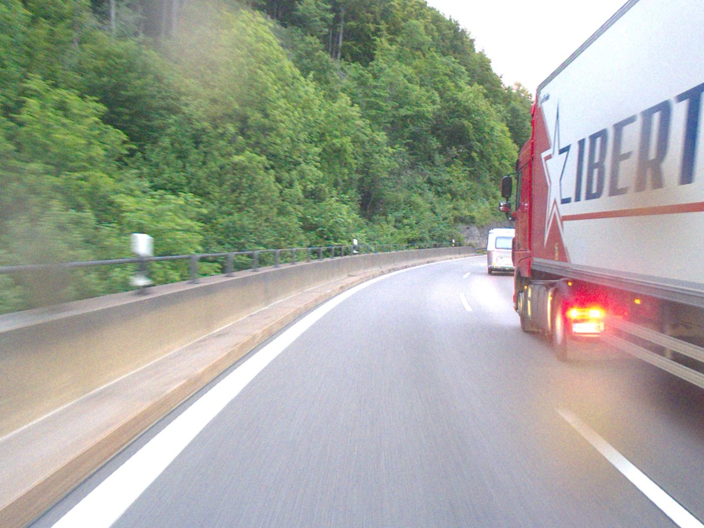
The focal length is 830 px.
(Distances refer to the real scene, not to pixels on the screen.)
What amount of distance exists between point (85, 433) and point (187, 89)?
59310 mm

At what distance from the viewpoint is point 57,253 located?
28.3m

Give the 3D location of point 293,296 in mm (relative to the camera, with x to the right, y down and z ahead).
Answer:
(-1432, 753, 20545)

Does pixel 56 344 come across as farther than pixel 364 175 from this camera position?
No

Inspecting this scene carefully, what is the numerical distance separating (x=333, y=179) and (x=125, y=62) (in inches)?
732

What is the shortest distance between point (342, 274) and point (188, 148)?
90.1 ft

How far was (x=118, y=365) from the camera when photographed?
8078 millimetres

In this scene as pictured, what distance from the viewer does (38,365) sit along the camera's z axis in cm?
621

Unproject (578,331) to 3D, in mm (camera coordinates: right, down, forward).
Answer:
(2969, 848, 10826)

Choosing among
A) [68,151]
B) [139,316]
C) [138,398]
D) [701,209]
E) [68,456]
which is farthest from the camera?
[68,151]

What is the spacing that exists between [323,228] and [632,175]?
49.4 meters

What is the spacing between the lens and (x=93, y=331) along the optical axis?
24.4 feet

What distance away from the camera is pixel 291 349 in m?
11.7

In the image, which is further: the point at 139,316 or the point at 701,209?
the point at 139,316

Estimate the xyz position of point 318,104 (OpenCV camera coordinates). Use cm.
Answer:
(-264, -1176, 6406)

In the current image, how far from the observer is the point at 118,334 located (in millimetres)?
8051

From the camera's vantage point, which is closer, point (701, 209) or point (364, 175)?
point (701, 209)

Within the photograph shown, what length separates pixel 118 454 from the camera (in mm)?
5741

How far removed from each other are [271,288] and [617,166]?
9.95 m

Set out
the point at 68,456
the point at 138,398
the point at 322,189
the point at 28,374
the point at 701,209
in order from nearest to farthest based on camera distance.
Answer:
1. the point at 68,456
2. the point at 28,374
3. the point at 701,209
4. the point at 138,398
5. the point at 322,189

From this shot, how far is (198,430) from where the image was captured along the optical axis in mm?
6726

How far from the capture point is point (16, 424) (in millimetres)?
5785

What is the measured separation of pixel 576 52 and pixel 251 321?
6.77 metres
